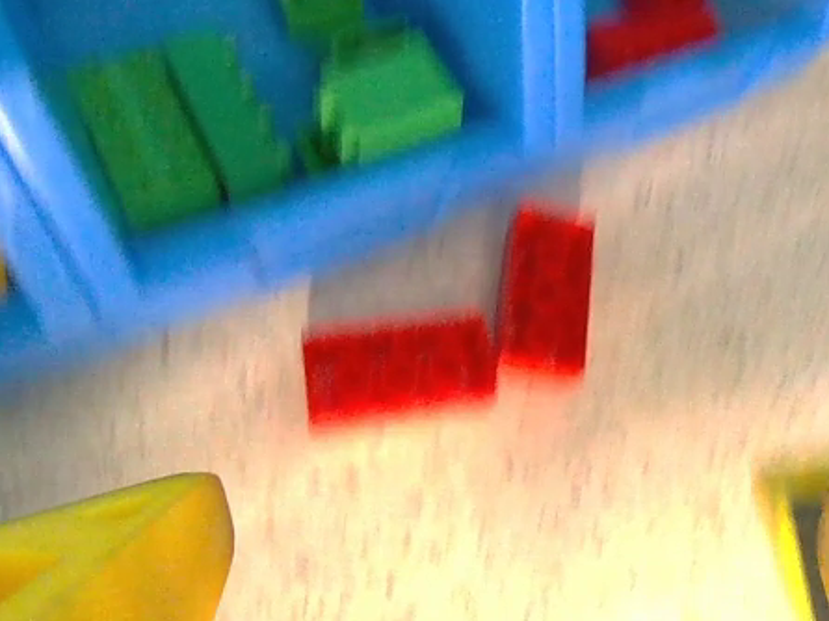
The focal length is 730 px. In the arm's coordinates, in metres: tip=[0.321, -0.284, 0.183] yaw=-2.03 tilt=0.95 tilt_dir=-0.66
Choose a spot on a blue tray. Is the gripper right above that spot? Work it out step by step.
Blue tray: pixel (197, 253)
Where the gripper would land: (387, 566)
Offset right in the image ~ -0.068 m
Offset up in the image ~ 0.080 m
Image right, in the arm's axes = (cos(yaw), sin(yaw)) = (cos(-2.03), sin(-2.03)) = (-0.443, -0.896)
Image up, in the arm's axes = (-sin(yaw), cos(yaw)) = (0.896, -0.443)
Move = offset right * image right + offset up * image up = -0.068 * (-0.443, -0.896) + 0.080 * (0.896, -0.443) = (0.102, 0.025) m
Target = tip + move = (0.321, -0.284) + (0.102, 0.025) = (0.423, -0.259) m
Distance to move = sqrt(0.102**2 + 0.025**2) = 0.105 m
Lined up (within 0.02 m)? 0.105 >= 0.02, so no
